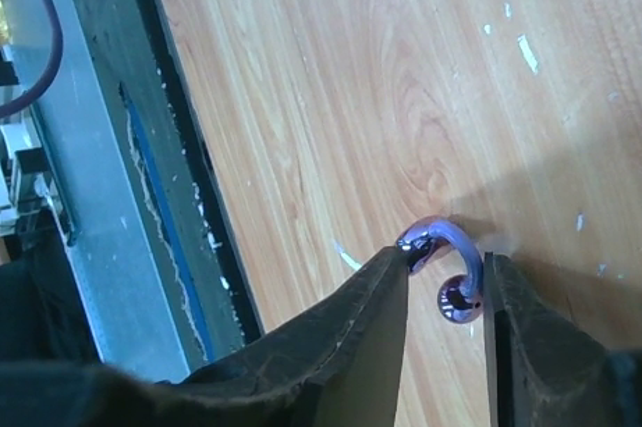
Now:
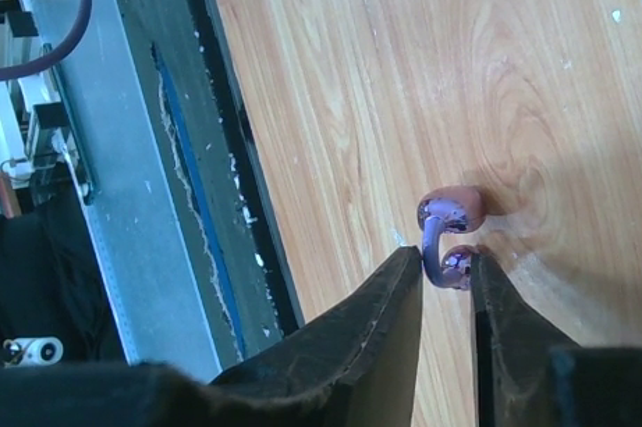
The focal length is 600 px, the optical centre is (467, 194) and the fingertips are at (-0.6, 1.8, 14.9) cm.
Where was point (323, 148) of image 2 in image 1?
[271, 169]
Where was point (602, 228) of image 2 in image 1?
[495, 219]
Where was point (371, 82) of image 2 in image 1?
[305, 105]
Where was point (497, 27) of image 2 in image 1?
[399, 46]
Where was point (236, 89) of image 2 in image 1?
[195, 122]
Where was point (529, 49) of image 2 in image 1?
[426, 64]
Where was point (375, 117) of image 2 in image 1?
[310, 136]
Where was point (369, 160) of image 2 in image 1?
[309, 177]
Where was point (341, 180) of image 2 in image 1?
[288, 198]
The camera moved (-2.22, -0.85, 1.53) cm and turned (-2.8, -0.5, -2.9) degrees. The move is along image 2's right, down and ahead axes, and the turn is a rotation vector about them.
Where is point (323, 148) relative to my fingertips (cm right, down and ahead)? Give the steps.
In image 1: (271, 169)
Lens distortion: small
Without the rotation = (271, 169) rotated by (2.8, 0.5, 2.9) degrees = (278, 130)
Disparity in x = 278 - 323 = -45 px
Pixels from centre = 278 - 467 = -189 px
Depth = (focal length × move right - pixels from centre × move ahead) / disparity = (600 × (-2.22) - (-189) × 1.53) / (-45) = (-1332 - (-289.17)) / (-45) = -1042.83 / (-45) = 23.2 cm
Right of the camera = (x - centre x) × depth / focal length = (323 - 467) × 23.2 / 600 = -5.6 cm
Down from the camera = (y - centre y) × depth / focal length = (148 - 194) × 23.2 / 600 = -1.8 cm
Offset = (right, down, depth) - fingertips = (-5.6, -1.8, 23.2) - (-0.6, 1.8, 14.9) = (-5.0, -3.6, 8.3) cm
Would closing now pinch that exact spot? no
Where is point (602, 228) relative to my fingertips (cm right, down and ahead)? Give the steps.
In image 1: (495, 219)
Lens distortion: small
Without the rotation = (495, 219) rotated by (2.8, 0.5, 2.9) degrees = (500, 191)
Disparity in x = 500 - 602 = -102 px
Pixels from centre = 500 - 467 = 33 px
Depth = (focal length × move right - pixels from centre × move ahead) / disparity = (600 × (-2.22) - 33 × 1.53) / (-102) = (-1332 - 50.49) / (-102) = -1382.49 / (-102) = 13.6 cm
Right of the camera = (x - centre x) × depth / focal length = (602 - 467) × 13.6 / 600 = 3.1 cm
Down from the camera = (y - centre y) × depth / focal length = (228 - 194) × 13.6 / 600 = 0.8 cm
Offset = (right, down, depth) - fingertips = (3.1, 0.8, 13.6) - (-0.6, 1.8, 14.9) = (3.7, -1.0, -1.3) cm
Would closing now pinch that exact spot? maybe
